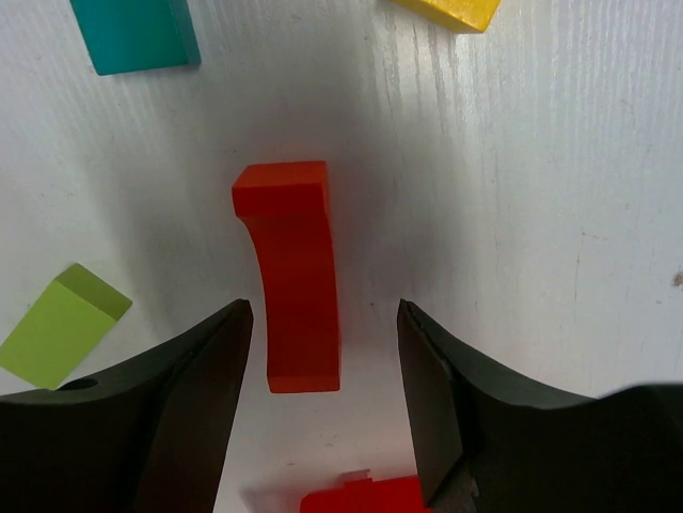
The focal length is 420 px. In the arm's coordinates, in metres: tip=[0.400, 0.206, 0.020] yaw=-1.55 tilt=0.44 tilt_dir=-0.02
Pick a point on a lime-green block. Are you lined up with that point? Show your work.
Lime-green block: pixel (79, 307)
Where the gripper would land: (324, 309)
Error right in the image ≈ -0.085 m
Error up in the image ≈ 0.003 m
Image right, in the arm's axes = (cos(yaw), sin(yaw)) = (cos(-1.55), sin(-1.55)) = (0.021, -1.000)
Image up, in the arm's axes = (-sin(yaw), cos(yaw)) = (1.000, 0.021)
Move = error right × image right + error up × image up = -0.085 × (0.021, -1.000) + 0.003 × (1.000, 0.021) = (0.001, 0.085) m
New position = tip + move = (0.400, 0.206) + (0.001, 0.085) = (0.401, 0.291) m
Distance to move = √(0.001² + 0.085²) = 0.085 m
Lined up (within 0.02 m)? 0.085 ≥ 0.02, so no
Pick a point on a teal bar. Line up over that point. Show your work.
Teal bar: pixel (129, 34)
Where the gripper would land: (324, 309)
Error right in the image ≈ -0.049 m
Error up in the image ≈ 0.086 m
Image right, in the arm's axes = (cos(yaw), sin(yaw)) = (cos(-1.55), sin(-1.55)) = (0.021, -1.000)
Image up, in the arm's axes = (-sin(yaw), cos(yaw)) = (1.000, 0.021)
Move = error right × image right + error up × image up = -0.049 × (0.021, -1.000) + 0.086 × (1.000, 0.021) = (0.085, 0.051) m
New position = tip + move = (0.400, 0.206) + (0.085, 0.051) = (0.485, 0.257) m
Distance to move = √(0.085² + 0.051²) = 0.099 m
Lined up before the move (within 0.02 m)? 0.099 ≥ 0.02, so no
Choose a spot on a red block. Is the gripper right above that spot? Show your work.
Red block: pixel (279, 198)
Where the gripper would land: (324, 309)
Error right in the image ≈ -0.012 m
Error up in the image ≈ 0.046 m
Image right, in the arm's axes = (cos(yaw), sin(yaw)) = (cos(-1.55), sin(-1.55)) = (0.021, -1.000)
Image up, in the arm's axes = (-sin(yaw), cos(yaw)) = (1.000, 0.021)
Move = error right × image right + error up × image up = -0.012 × (0.021, -1.000) + 0.046 × (1.000, 0.021) = (0.046, 0.013) m
New position = tip + move = (0.400, 0.206) + (0.046, 0.013) = (0.446, 0.219) m
Distance to move = √(0.046² + 0.013²) = 0.048 m
Lined up (within 0.02 m)? 0.048 ≥ 0.02, so no
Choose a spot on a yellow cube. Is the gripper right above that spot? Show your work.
Yellow cube: pixel (459, 15)
Where the gripper would land: (324, 309)
Error right in the image ≈ 0.031 m
Error up in the image ≈ 0.090 m
Image right, in the arm's axes = (cos(yaw), sin(yaw)) = (cos(-1.55), sin(-1.55)) = (0.021, -1.000)
Image up, in the arm's axes = (-sin(yaw), cos(yaw)) = (1.000, 0.021)
Move = error right × image right + error up × image up = 0.031 × (0.021, -1.000) + 0.090 × (1.000, 0.021) = (0.091, -0.029) m
New position = tip + move = (0.400, 0.206) + (0.091, -0.029) = (0.491, 0.177) m
Distance to move = √(0.091² + (-0.029)²) = 0.096 m
Lined up (within 0.02 m)? 0.096 ≥ 0.02, so no
